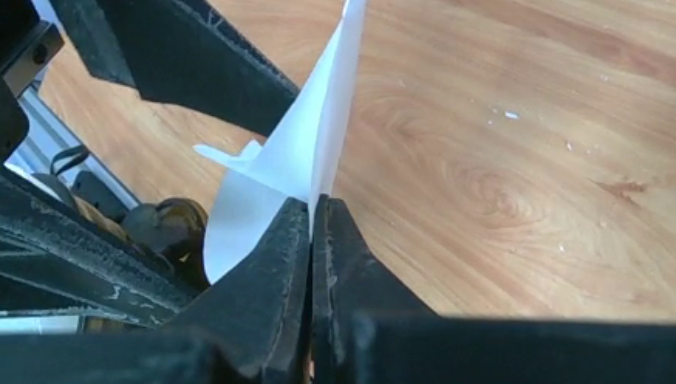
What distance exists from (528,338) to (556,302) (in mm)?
344

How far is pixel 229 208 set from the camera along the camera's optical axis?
15.6cm

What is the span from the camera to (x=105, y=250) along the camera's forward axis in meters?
0.128

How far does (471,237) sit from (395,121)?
0.091 meters

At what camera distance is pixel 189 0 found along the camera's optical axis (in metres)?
0.153

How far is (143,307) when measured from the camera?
0.140 metres

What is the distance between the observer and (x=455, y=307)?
0.394 metres

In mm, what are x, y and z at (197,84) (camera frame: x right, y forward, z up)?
(-37, 172, 28)

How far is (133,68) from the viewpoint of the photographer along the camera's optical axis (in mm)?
178

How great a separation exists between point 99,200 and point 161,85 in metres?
0.461

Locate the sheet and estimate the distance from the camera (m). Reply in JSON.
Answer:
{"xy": [320, 118], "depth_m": 0.141}

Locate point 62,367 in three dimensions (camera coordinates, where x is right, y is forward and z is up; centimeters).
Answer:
(-1.4, 3.4, -0.9)

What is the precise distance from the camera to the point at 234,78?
6.47 inches

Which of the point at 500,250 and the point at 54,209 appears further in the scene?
the point at 500,250

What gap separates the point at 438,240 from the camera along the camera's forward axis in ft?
1.327

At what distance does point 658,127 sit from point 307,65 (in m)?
0.242

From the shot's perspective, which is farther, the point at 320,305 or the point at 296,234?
the point at 296,234

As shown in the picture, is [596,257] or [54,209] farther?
[596,257]
